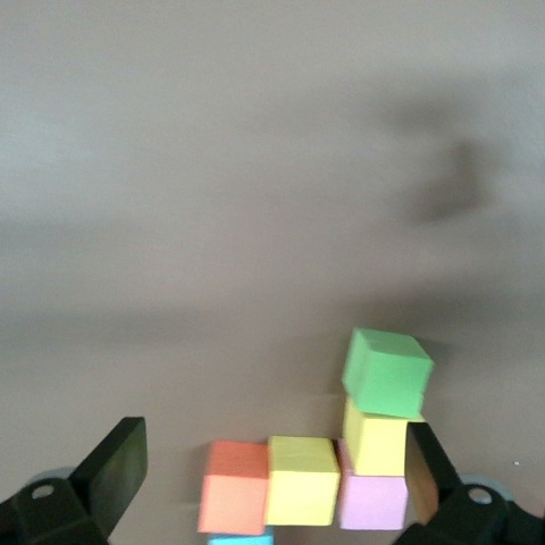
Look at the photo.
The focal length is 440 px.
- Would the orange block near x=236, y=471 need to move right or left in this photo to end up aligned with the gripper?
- Right
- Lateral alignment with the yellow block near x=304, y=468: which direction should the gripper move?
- Right
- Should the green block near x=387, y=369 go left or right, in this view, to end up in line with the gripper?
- Left
